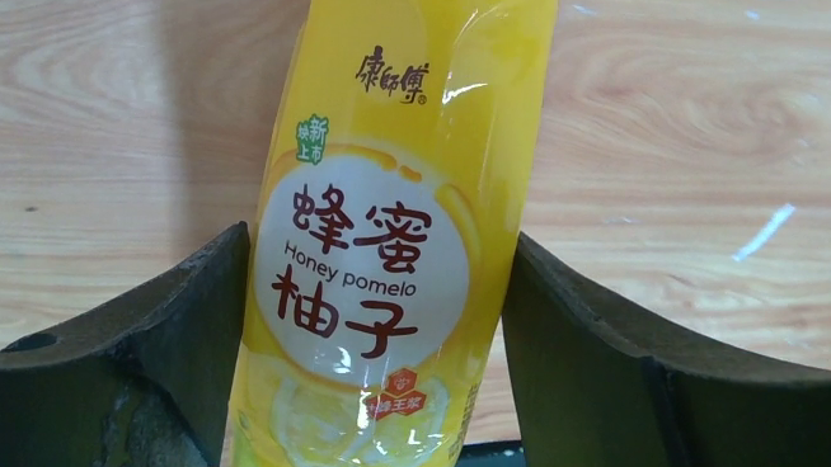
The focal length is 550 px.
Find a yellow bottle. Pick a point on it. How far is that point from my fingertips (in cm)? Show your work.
Where the fingertips would meet: pixel (375, 238), depth ≈ 14.9 cm
Yellow bottle: pixel (399, 168), depth ≈ 10.9 cm
Ahead = object depth - fingertip depth = 10.9 - 14.9 = -4.0 cm
Right of the fingertips ≈ 0.5 cm
Down from the fingertips ≈ -1.9 cm
Distance = √(ahead² + right² + down²) = √((-4.0)² + 0.5² + (-1.9)²) = 4.5 cm
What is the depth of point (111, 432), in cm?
6.5
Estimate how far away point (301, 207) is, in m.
0.11
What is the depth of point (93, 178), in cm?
17.3
